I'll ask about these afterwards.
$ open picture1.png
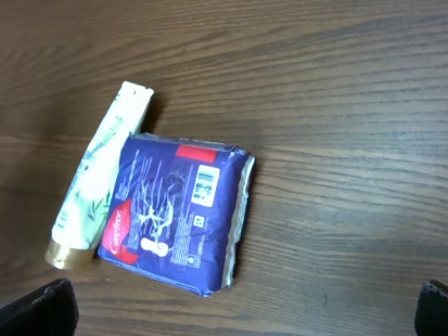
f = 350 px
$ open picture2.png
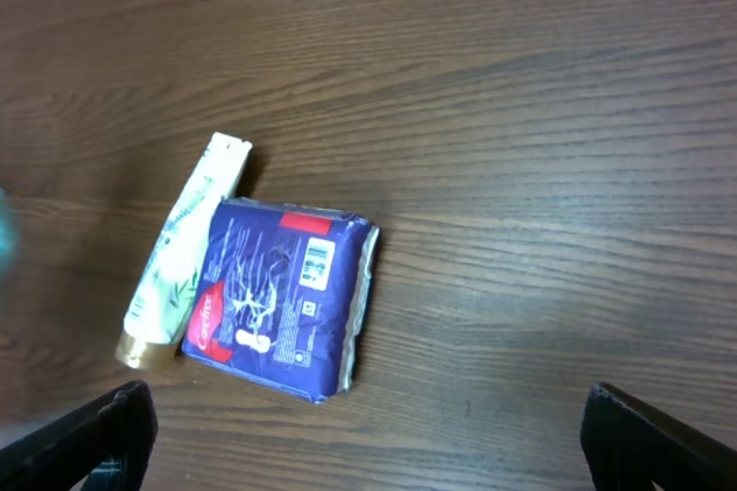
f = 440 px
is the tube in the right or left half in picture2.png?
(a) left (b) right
(a)

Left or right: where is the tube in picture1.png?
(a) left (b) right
(a)

